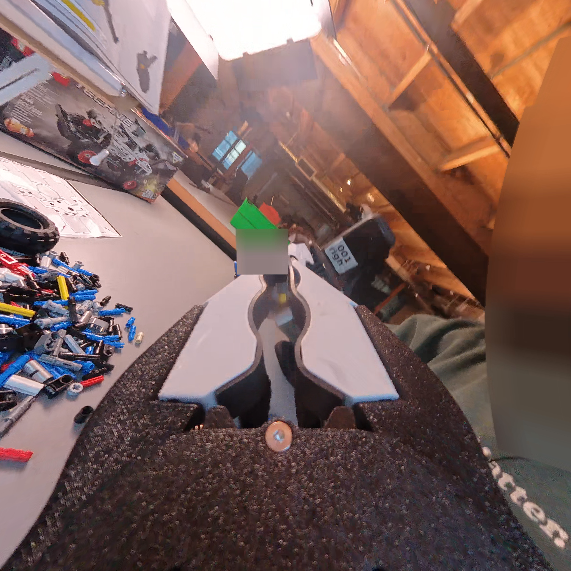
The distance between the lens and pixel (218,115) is 424.4cm.
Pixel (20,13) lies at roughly 15.9cm from the camera.
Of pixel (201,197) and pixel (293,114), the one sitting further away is pixel (293,114).
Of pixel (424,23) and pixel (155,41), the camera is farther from pixel (424,23).
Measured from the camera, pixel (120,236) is 36.4cm away.
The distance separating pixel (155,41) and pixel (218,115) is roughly 489.1cm.
